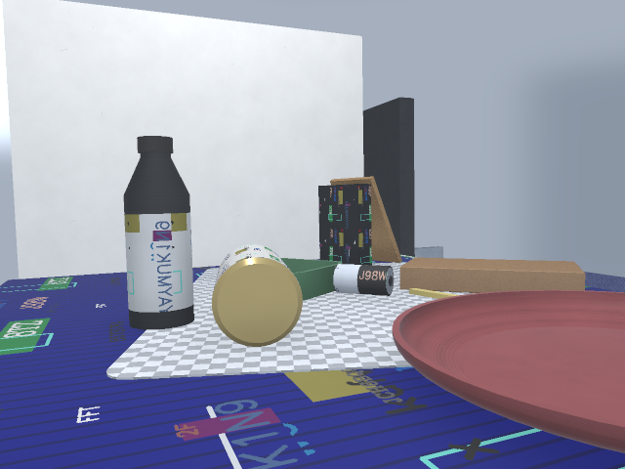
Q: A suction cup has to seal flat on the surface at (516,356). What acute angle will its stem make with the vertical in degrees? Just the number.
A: 0
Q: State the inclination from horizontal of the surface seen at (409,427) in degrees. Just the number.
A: 0
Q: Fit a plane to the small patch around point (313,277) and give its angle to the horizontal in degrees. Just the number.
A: 90
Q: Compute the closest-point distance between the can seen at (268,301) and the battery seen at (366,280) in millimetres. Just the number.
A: 91
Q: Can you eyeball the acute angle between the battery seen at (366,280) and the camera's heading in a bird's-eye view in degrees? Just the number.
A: 65
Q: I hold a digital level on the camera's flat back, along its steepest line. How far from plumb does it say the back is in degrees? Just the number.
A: 4
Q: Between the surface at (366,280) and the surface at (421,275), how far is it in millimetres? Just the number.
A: 74
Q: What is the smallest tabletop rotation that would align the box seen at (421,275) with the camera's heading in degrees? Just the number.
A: 68
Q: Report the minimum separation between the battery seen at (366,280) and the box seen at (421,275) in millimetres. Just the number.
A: 23
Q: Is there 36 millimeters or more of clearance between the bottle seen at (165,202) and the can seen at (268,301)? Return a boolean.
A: false
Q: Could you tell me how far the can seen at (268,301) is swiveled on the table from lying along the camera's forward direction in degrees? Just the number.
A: 9
